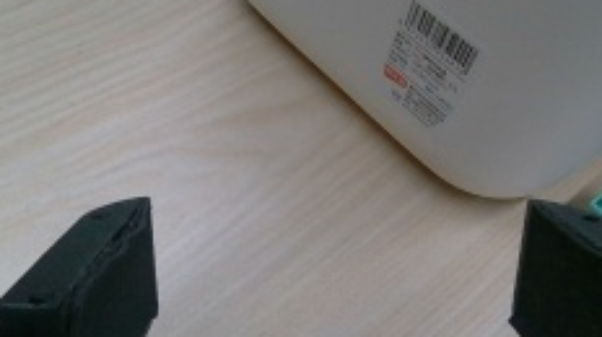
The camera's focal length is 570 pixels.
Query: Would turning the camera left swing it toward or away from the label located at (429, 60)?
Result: away from
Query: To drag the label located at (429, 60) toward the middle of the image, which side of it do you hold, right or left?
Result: left
